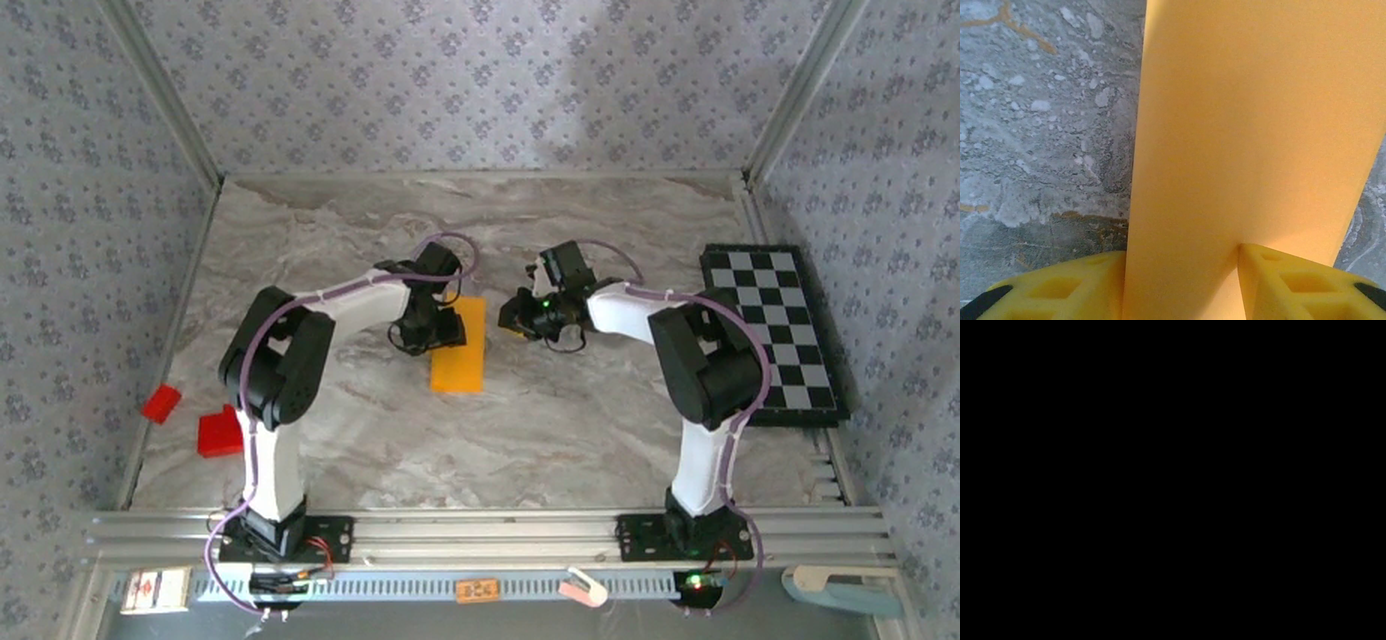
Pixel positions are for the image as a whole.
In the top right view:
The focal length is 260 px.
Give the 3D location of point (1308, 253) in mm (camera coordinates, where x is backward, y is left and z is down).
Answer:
(-103, -53, 37)

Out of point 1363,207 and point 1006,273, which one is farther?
point 1363,207

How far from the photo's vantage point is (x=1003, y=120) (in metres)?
0.065

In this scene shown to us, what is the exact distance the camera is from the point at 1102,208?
0.080 metres

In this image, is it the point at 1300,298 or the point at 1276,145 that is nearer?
the point at 1300,298

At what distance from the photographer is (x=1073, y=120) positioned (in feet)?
0.227

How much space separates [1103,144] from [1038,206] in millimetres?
27

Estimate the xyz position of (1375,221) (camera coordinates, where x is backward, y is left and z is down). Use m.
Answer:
(-0.109, -0.085, 0.026)

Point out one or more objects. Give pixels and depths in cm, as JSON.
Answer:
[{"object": "paper", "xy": [1246, 133], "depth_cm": 7.8}]

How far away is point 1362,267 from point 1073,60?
0.144m

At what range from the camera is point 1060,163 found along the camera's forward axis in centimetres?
7.2

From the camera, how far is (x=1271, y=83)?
0.075 metres

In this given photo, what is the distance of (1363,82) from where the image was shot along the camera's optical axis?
3.19 inches

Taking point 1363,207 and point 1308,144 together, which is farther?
point 1363,207

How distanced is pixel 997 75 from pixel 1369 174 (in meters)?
0.126

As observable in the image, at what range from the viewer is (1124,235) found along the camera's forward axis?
0.085 metres

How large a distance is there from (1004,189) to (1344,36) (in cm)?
10.6

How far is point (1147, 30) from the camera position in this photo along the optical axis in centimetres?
6.6
